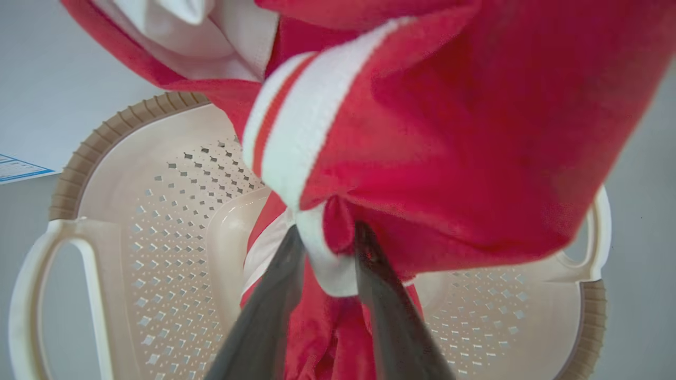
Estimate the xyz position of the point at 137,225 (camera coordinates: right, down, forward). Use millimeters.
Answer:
(-140, 29, 176)

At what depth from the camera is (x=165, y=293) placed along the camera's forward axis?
18.6 centimetres

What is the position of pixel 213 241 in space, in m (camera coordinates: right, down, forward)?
(-0.117, 0.055, 0.242)

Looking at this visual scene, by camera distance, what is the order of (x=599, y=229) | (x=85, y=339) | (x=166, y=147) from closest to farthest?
(x=599, y=229), (x=166, y=147), (x=85, y=339)

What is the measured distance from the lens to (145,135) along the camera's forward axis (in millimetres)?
148

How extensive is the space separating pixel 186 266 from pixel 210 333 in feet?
0.19

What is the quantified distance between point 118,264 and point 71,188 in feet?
0.18

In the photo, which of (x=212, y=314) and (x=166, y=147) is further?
(x=212, y=314)

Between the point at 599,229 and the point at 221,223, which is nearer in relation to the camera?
the point at 599,229

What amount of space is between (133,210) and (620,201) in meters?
0.48

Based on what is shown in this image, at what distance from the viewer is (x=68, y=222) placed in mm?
133

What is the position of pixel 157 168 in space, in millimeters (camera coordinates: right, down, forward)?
(-124, -11, 175)

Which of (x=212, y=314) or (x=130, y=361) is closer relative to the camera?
(x=130, y=361)

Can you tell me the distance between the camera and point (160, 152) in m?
0.17

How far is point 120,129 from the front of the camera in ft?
0.46

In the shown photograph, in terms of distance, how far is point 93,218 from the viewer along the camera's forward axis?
14.7cm

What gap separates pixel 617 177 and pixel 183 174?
0.47 metres

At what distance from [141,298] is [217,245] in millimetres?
78

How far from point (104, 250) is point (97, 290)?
2.2cm

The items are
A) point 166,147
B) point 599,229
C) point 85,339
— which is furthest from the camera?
point 85,339

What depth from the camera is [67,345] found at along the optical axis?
0.21 metres

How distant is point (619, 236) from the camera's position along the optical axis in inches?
10.84

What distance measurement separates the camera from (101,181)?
0.481ft
